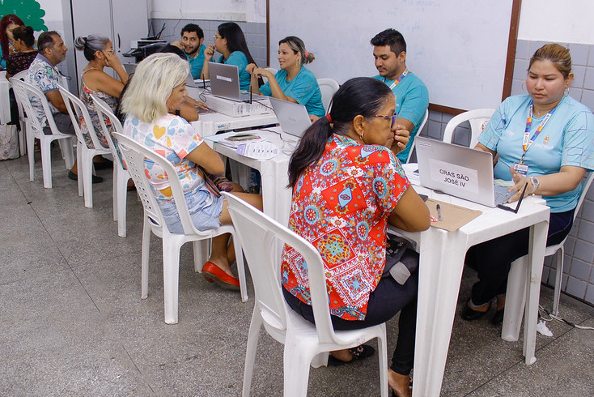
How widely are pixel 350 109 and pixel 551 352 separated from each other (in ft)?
4.59

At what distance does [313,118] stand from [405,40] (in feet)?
2.44

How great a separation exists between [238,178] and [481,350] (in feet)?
6.85

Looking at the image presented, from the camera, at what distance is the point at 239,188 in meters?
2.92

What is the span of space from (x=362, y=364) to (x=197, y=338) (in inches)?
28.1

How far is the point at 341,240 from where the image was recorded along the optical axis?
5.28ft

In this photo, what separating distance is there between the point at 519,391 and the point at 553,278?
95cm

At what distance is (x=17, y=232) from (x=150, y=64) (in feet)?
5.68

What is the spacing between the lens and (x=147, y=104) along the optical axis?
2391 mm

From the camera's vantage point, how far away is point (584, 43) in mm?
2465

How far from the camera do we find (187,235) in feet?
8.18

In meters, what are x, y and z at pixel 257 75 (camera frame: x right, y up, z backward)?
(-0.30, 0.95, -4.28)

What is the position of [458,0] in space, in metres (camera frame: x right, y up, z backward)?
(0.88, 1.07, -3.01)

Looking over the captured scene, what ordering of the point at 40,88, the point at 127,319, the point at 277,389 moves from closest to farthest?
the point at 277,389, the point at 127,319, the point at 40,88

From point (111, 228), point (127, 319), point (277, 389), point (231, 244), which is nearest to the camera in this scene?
point (277, 389)

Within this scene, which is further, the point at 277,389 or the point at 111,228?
the point at 111,228

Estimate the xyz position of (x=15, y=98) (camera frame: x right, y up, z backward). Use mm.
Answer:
(-2686, 955, -5278)

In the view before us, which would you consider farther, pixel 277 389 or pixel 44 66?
pixel 44 66

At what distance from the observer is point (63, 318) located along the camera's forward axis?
2.54 m

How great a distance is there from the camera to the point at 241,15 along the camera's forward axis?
199 inches

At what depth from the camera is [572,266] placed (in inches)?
107

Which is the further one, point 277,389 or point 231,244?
point 231,244

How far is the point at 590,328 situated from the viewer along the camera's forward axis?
8.04 ft
